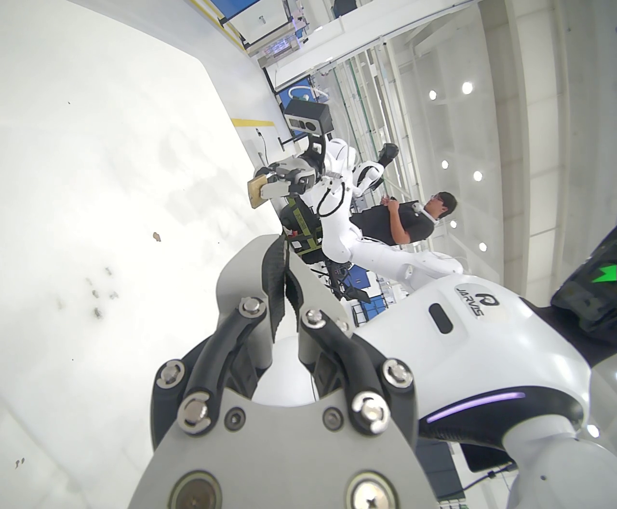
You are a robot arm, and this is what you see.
Query: I'd like the distance from the camera to the padlock at column 256, row 192. In inches, please. Roughly is fine.
Result: 13
Query: I'd like the distance from the camera to the point at column 517, row 156. In inches, please. Roughly is fine.
Result: 146
Query: I'd like the distance from the camera to the point at column 306, row 160. In inches, please. Roughly is fine.
Result: 16
